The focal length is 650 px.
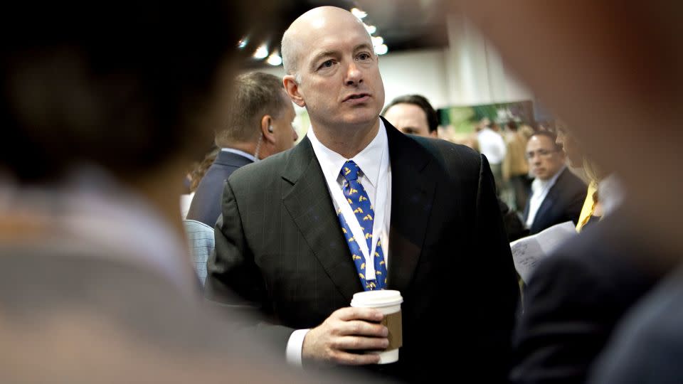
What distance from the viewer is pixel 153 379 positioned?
0.44m

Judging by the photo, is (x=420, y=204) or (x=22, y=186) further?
(x=420, y=204)

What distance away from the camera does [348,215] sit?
2.09 m

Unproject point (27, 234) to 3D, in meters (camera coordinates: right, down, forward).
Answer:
(-0.24, 0.03, 0.50)

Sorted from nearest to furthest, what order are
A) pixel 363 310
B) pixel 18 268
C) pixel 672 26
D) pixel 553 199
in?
pixel 672 26
pixel 18 268
pixel 363 310
pixel 553 199

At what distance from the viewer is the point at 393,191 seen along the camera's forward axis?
210 centimetres

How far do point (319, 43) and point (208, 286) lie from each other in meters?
0.93

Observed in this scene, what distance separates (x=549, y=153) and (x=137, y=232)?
5.12 m

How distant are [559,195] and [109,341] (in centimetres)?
363

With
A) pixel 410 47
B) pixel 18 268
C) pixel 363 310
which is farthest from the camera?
pixel 410 47

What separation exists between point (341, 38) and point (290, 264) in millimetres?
813

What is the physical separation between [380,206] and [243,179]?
1.66 feet

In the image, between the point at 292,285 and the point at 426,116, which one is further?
the point at 426,116

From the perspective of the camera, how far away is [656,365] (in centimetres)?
47

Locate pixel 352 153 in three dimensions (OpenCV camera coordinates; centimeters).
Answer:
(4, -13, 224)

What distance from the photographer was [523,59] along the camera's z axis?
15.7 inches

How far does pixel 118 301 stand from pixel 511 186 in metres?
6.42

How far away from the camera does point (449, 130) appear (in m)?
7.69

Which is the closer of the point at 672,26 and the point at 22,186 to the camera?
the point at 672,26

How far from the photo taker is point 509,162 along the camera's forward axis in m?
6.73

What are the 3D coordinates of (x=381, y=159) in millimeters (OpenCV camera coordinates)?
(137, -110, 2201)

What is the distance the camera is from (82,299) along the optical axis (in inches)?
18.4

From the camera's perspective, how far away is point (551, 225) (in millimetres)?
3566
